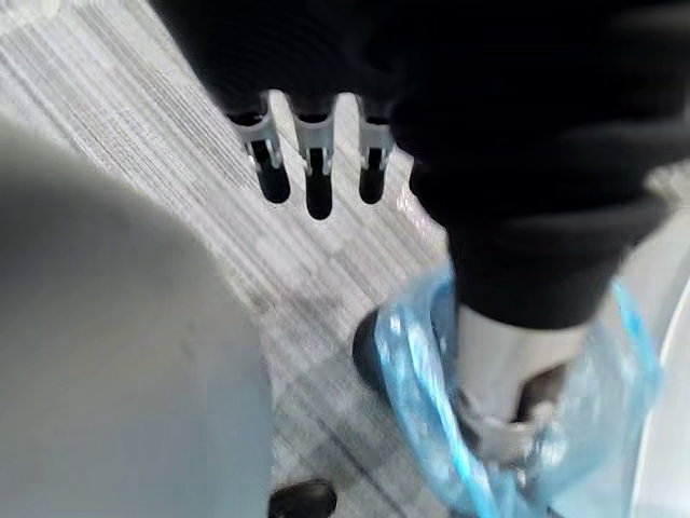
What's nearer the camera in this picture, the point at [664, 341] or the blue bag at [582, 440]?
That's the blue bag at [582, 440].
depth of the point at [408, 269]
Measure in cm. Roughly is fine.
It's about 64 cm away.
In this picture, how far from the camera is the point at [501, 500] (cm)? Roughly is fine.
About 26 cm from the camera.
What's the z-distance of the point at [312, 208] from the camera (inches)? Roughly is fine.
I'd estimate 7 in.
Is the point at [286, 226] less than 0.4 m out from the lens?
No
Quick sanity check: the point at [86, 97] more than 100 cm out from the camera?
No
